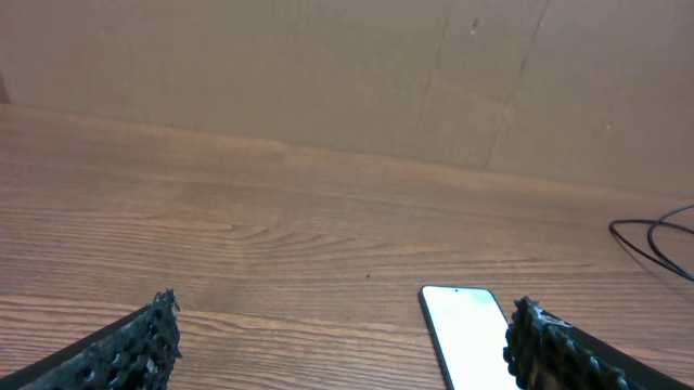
Which horizontal and vertical shift centers the end effector on the phone located at (466, 320)?
Right 107 millimeters, down 166 millimeters.

Along the approach direction, how far is the phone located at (466, 320) past the fingertips?
163 millimeters.

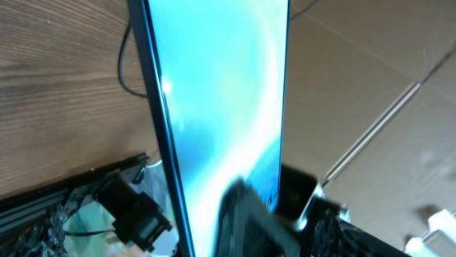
Which horizontal and vertical shift centers the end effector on the phone located at (210, 26)?
Right 6 millimeters, up 65 millimeters.

Along the approach direction, how far is the phone located at (210, 26) past the fingertips?
21 millimeters.

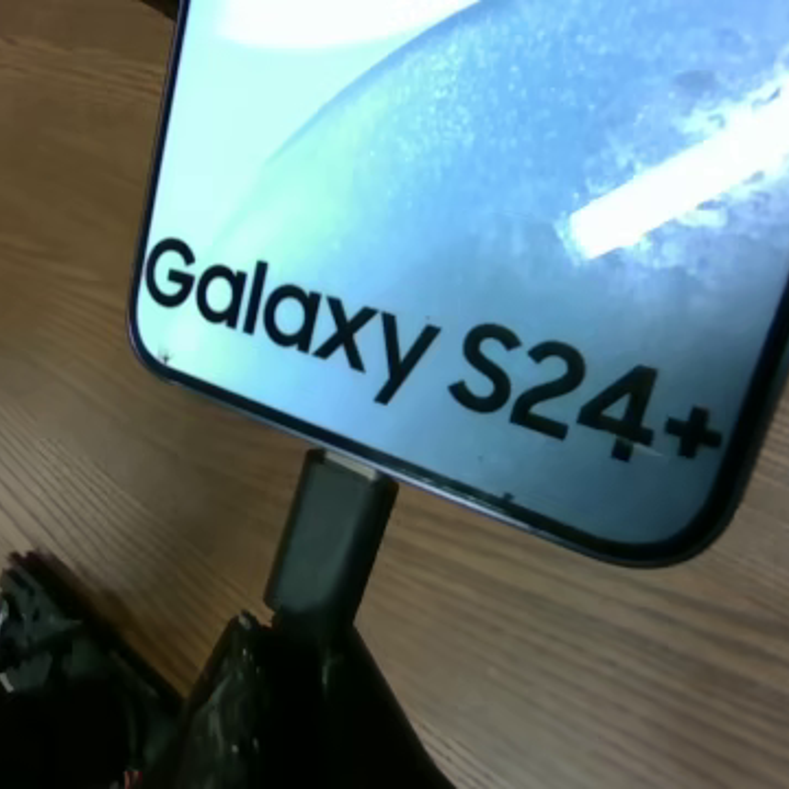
Which horizontal and vertical shift centers the end effector on the phone located at (500, 198)?
Right 19 millimeters, up 59 millimeters.

